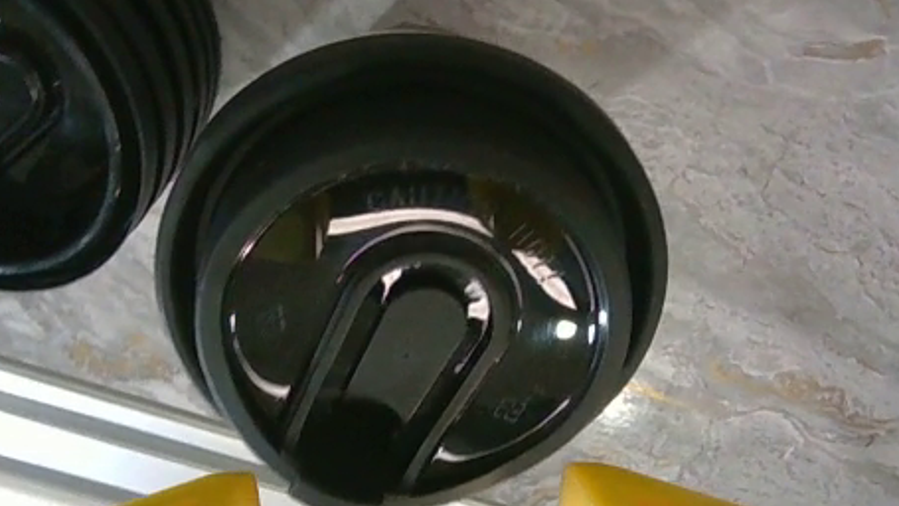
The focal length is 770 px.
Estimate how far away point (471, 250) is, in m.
0.121
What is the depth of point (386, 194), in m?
0.118
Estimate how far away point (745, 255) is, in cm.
25.7
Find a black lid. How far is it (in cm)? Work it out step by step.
Position in the image: (411, 263)
Edge pixels: (226, 412), (596, 109)
Span in the image = sqrt((596 - 226)^2 + (412 - 109)^2) = 478 px
True span: about 7.9 cm
Depth = focal length * true span / span in the image = 770 * 7.9 / 478 = 12.7 cm
